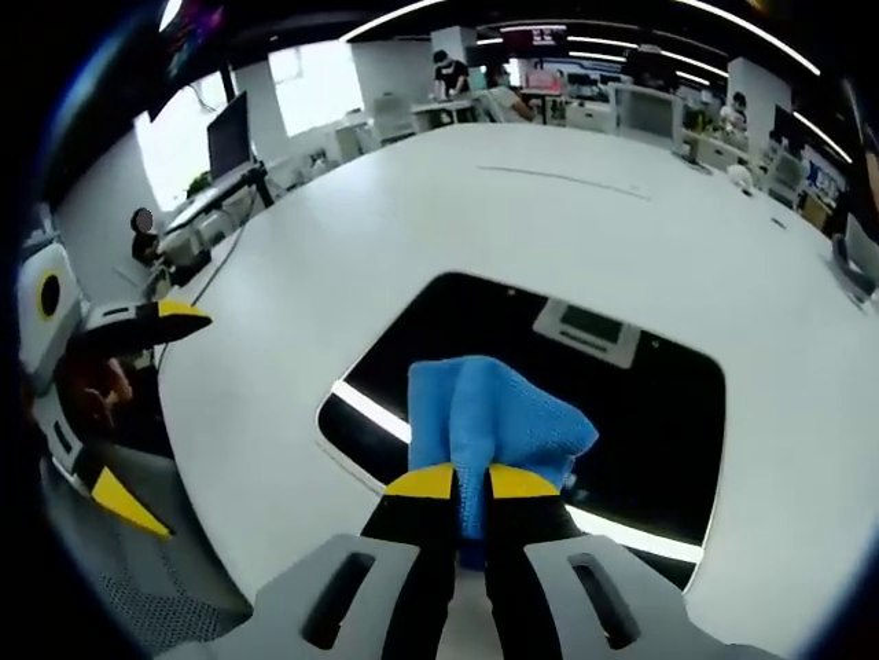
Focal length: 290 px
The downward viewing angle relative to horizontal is 46 degrees.
